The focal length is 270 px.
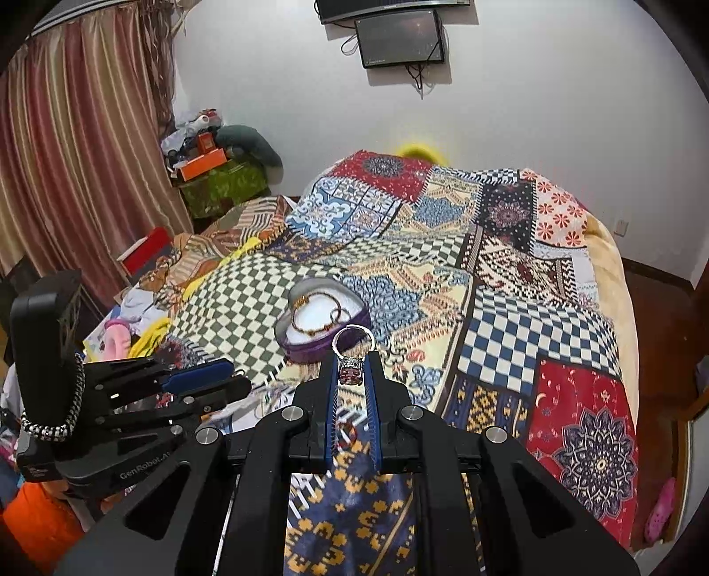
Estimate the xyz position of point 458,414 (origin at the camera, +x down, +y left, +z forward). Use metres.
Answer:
(0.101, -0.095, 0.198)

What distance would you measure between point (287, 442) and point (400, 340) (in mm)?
195

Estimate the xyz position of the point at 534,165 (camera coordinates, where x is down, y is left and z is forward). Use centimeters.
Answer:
(-63.4, -93.7, 100.6)

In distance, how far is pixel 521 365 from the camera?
0.734 feet

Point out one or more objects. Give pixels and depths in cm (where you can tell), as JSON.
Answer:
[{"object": "patchwork quilt", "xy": [510, 319], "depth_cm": 25.0}, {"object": "red stone", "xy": [351, 375]}]

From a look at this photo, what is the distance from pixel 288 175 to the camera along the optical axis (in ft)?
5.58

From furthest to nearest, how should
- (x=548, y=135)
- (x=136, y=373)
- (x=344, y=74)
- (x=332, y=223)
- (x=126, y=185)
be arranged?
(x=126, y=185) → (x=344, y=74) → (x=548, y=135) → (x=332, y=223) → (x=136, y=373)

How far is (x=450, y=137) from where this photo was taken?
3.721 feet

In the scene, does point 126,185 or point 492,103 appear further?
point 126,185

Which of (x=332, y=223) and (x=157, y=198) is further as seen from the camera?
(x=157, y=198)

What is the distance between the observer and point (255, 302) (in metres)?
0.36

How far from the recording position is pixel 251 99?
137.5 cm

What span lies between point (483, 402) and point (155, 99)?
7.954ft

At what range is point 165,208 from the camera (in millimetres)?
1528

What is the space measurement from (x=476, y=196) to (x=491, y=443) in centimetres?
66.9

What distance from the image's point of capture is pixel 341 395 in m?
0.22

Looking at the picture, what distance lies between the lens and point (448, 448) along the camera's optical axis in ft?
0.20

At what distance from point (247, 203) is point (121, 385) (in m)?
1.18
